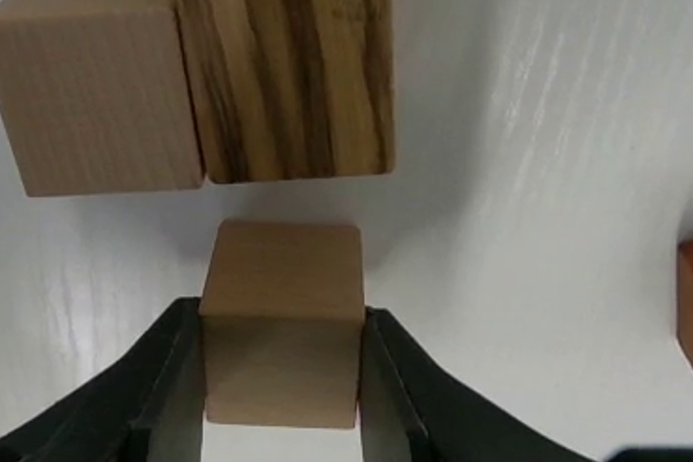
[INFO] true width of the small tan cube @ [284, 299]: 0.028 m
[INFO] the small tan cube @ [284, 299] depth value: 0.134 m
